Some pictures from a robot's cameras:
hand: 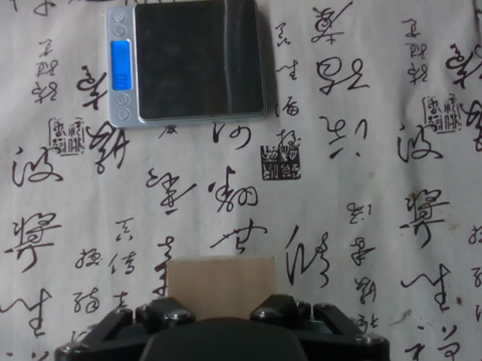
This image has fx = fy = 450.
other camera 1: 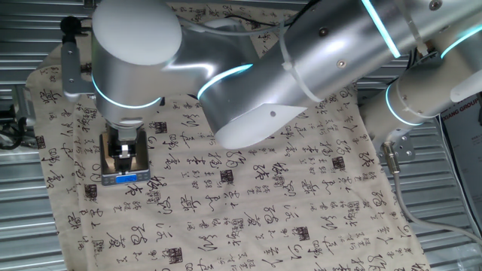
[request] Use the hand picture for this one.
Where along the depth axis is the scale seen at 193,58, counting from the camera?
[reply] 35.7 cm.
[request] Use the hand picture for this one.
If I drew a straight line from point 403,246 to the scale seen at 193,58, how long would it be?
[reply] 21.8 cm.
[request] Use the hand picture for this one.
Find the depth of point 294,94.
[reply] 36.7 cm.
